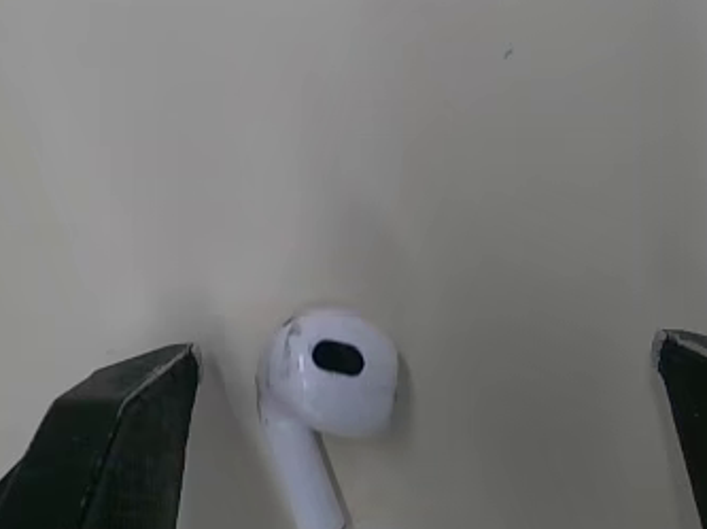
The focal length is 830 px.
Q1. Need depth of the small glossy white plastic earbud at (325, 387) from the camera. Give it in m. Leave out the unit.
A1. 0.097

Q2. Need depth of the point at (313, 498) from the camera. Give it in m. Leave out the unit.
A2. 0.102

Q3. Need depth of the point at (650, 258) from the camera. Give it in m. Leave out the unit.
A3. 0.104

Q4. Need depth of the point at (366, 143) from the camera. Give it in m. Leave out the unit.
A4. 0.102

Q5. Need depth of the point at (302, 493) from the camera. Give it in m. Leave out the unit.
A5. 0.102

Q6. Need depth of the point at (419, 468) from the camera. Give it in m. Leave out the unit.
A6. 0.105

